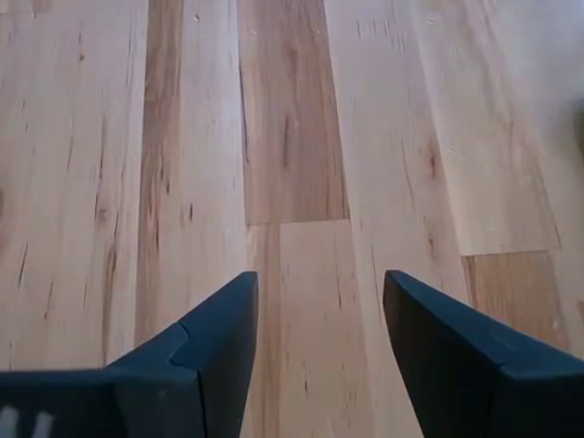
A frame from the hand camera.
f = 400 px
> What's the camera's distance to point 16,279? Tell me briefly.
Approximately 154 mm.
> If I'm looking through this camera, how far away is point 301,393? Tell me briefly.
The depth is 146 mm.
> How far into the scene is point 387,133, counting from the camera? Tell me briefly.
Around 180 mm.
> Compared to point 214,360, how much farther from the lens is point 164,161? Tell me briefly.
107 mm.
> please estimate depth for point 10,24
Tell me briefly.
Roughly 190 mm.
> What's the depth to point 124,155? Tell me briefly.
172 mm, roughly.
